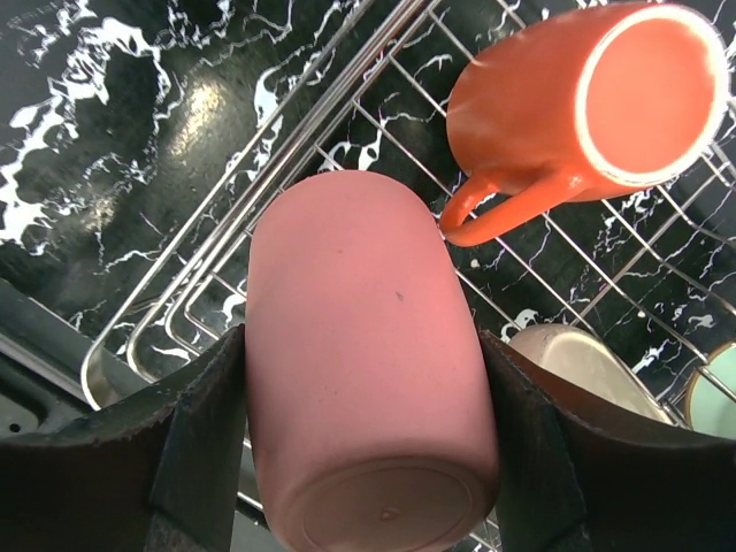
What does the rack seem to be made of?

Metal wire

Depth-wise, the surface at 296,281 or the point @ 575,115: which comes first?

surface at 296,281

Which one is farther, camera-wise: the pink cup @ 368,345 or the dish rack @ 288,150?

dish rack

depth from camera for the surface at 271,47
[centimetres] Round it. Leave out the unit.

25

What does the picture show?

A gripper holds a pink cup upside down above a wire rack with other cups on it, over a dark marbled surface.

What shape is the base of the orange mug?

The base of the orange mug is round.

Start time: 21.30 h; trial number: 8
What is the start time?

The start time is 21.30 h.

